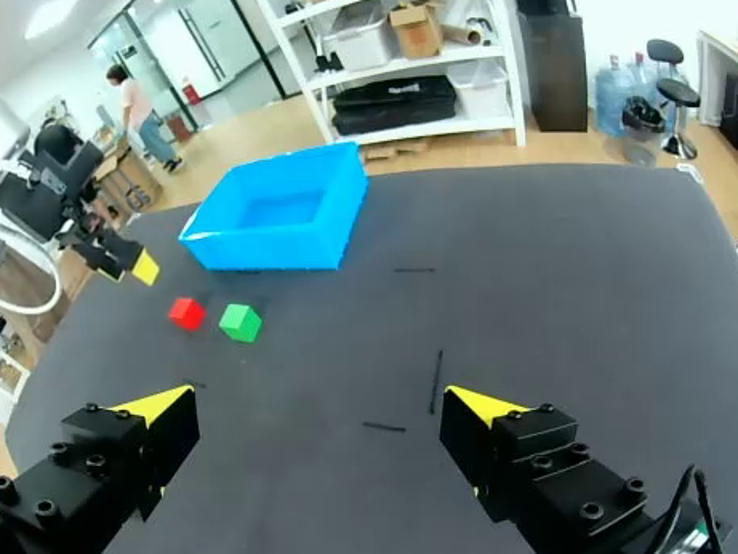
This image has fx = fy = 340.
Input: How far off is the box near (271, 245) from whoever took this picture?
Output: 1.2 feet
Input: what is distance of pixel (215, 32) to the camera
Output: 9.2 feet
Input: Determine the distance from pixel (188, 149) to the box near (271, 245).
Output: 12.8 feet
Input: closer to camera: pixel (340, 324) or pixel (525, 297)?
Output: pixel (525, 297)
Input: What is the direct line distance between pixel (247, 96) and pixel (215, 32)?
Output: 3.0 feet
